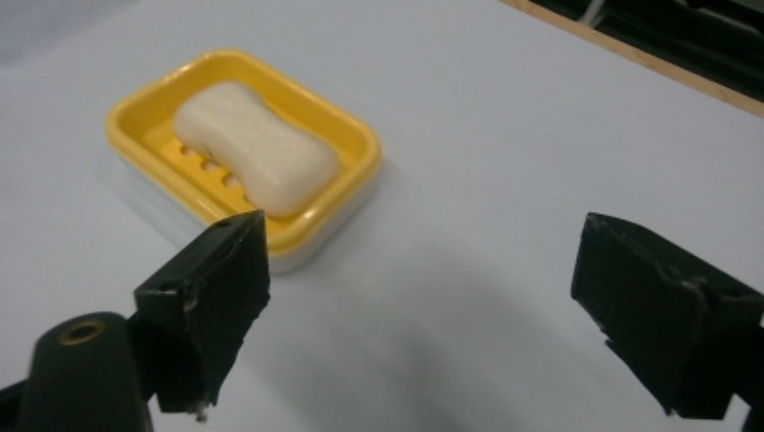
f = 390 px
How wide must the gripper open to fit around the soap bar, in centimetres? 3.7 centimetres wide.
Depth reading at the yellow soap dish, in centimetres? That's 21.4 centimetres.
